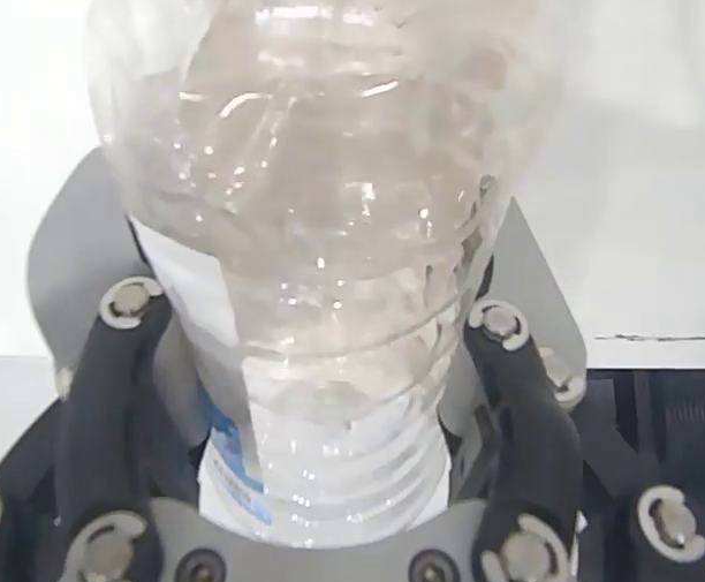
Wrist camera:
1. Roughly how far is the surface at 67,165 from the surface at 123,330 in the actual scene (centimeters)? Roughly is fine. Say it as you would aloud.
seven centimetres
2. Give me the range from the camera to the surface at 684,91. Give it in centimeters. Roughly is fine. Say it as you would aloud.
eleven centimetres
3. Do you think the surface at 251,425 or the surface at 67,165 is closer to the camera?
the surface at 251,425
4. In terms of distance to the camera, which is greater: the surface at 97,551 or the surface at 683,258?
the surface at 683,258
